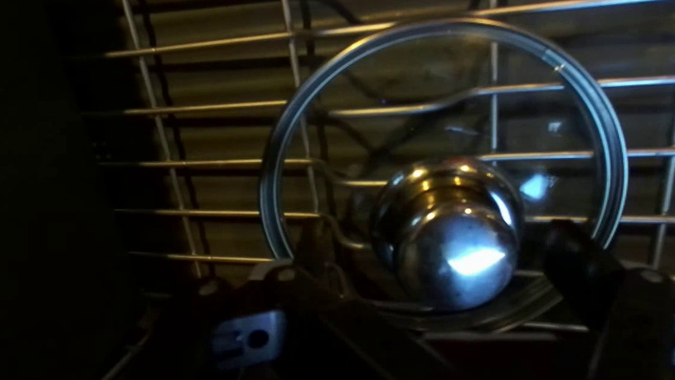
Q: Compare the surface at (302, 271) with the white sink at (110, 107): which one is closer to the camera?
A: White sink not found.
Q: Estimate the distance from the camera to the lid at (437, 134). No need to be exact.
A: Around 9 in.
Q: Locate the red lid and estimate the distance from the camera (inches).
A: Red lid not visible.
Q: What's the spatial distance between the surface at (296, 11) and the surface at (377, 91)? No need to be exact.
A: Around 2 in.
